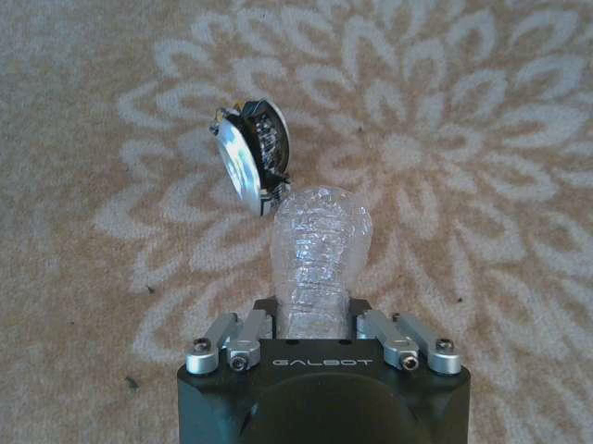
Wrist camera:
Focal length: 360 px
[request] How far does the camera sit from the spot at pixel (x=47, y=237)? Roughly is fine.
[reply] roughly 27 centimeters
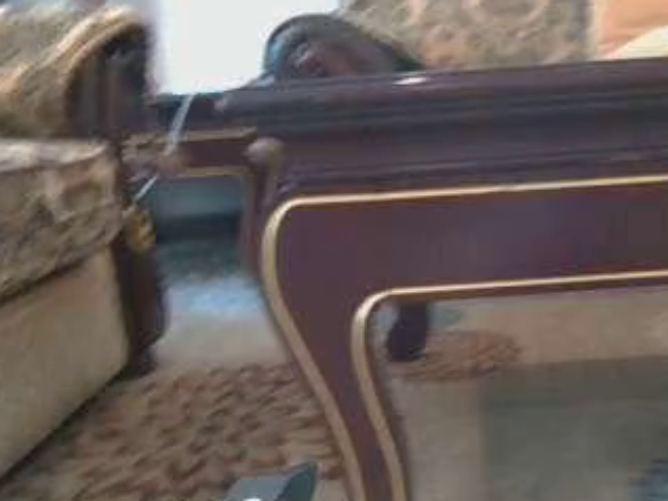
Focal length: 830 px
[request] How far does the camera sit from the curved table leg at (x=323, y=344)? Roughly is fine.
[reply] roughly 82 centimeters
